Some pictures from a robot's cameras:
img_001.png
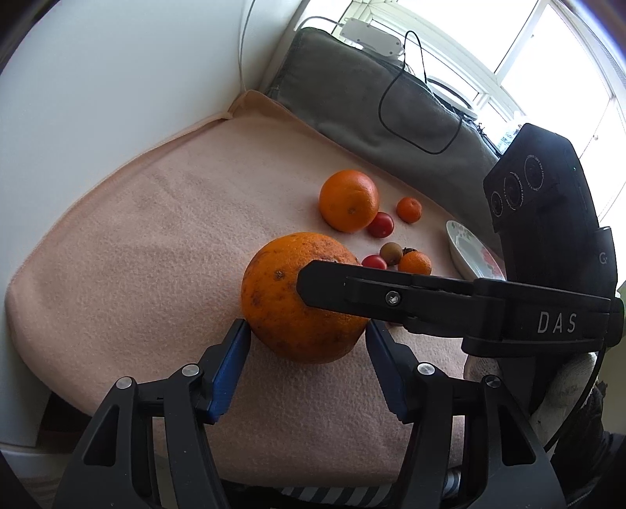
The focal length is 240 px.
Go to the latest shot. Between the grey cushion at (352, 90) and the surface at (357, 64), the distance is 0.053 m.
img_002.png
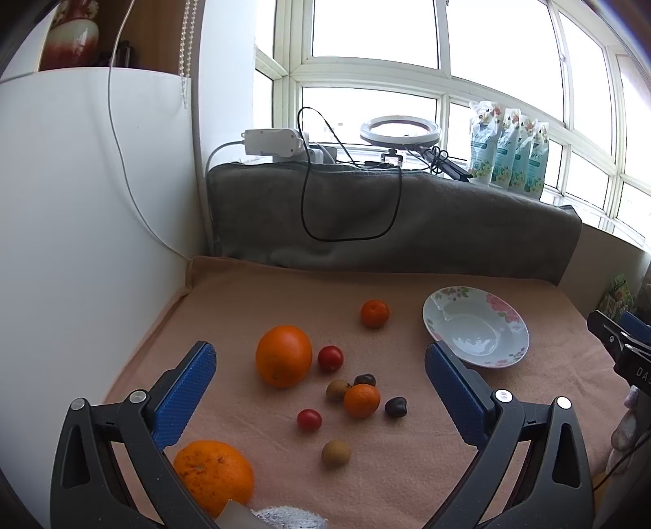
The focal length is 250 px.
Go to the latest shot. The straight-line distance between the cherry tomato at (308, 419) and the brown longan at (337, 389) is 0.048 m.
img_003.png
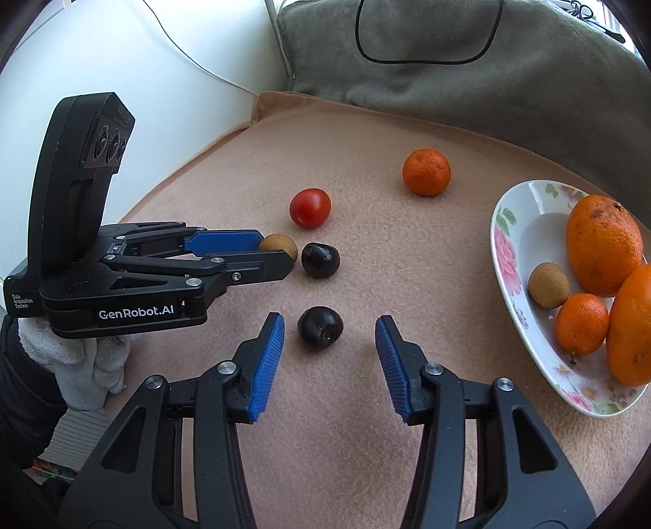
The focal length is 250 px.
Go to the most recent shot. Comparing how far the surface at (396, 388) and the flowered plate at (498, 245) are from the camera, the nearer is the surface at (396, 388).
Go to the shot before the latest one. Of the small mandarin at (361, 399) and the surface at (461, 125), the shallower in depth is the small mandarin at (361, 399).
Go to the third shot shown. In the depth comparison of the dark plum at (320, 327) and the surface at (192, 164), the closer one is the dark plum at (320, 327).
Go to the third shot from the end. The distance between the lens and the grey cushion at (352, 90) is 0.338 m.
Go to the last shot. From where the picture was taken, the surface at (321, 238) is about 0.185 m away.
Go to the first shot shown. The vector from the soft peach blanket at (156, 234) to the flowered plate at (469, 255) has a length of 0.482 m.
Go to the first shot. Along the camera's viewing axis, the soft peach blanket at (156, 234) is 0.146 m out.
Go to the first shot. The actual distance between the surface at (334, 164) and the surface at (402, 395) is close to 0.355 m.
